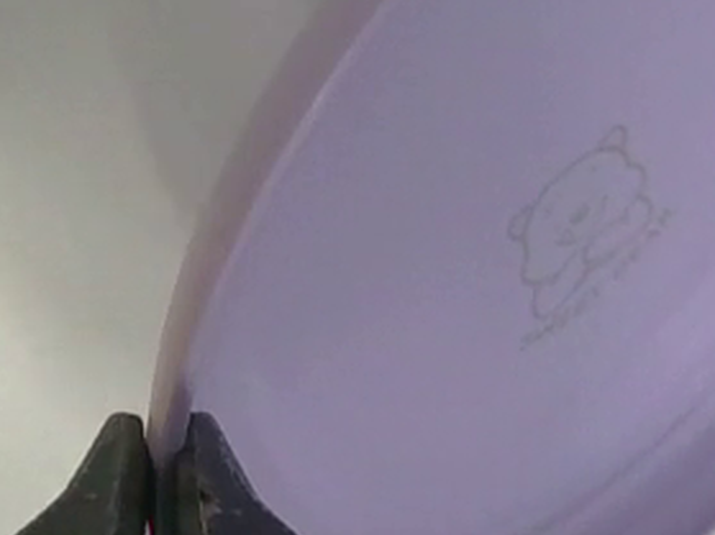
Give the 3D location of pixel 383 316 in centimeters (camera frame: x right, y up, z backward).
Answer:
(0.4, -0.8, -16.6)

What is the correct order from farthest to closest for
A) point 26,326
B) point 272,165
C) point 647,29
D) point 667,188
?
point 26,326 → point 667,188 → point 647,29 → point 272,165

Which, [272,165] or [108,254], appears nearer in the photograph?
[272,165]

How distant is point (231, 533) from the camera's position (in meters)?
0.095

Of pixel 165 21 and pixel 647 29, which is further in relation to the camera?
pixel 165 21

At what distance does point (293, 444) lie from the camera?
0.169 m

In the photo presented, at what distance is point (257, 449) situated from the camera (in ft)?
0.536

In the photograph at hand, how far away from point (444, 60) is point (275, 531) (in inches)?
2.99

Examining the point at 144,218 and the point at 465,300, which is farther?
the point at 144,218

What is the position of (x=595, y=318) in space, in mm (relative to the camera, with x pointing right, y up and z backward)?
(44, -10, -197)

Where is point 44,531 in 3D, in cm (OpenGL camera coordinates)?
(-3.0, -2.6, -9.3)

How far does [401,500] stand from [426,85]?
0.084m

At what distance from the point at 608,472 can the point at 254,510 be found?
5.40 inches

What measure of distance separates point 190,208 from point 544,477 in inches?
3.77

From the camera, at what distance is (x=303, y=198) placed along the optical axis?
144 millimetres

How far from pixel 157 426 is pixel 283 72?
0.339ft

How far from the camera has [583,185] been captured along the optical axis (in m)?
0.176

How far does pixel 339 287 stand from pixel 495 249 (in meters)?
0.030

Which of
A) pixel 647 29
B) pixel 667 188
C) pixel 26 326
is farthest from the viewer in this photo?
pixel 26 326

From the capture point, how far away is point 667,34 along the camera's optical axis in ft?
0.548

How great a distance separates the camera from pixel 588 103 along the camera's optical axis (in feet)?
0.544

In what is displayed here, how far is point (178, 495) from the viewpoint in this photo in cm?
10.8

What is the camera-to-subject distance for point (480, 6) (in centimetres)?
14.4
